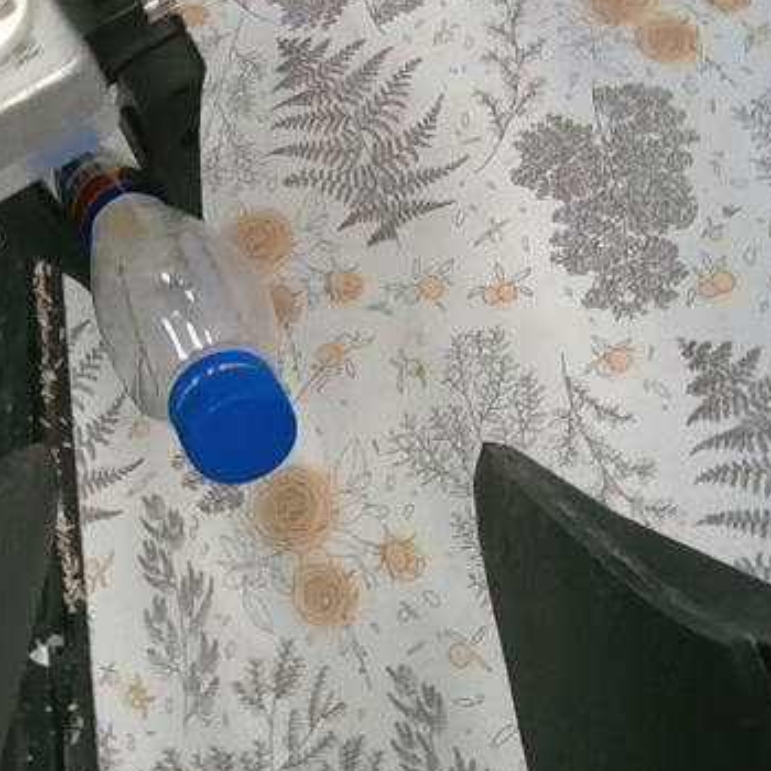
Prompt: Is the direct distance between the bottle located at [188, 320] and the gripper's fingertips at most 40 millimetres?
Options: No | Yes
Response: No

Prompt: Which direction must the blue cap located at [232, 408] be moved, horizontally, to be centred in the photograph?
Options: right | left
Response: right

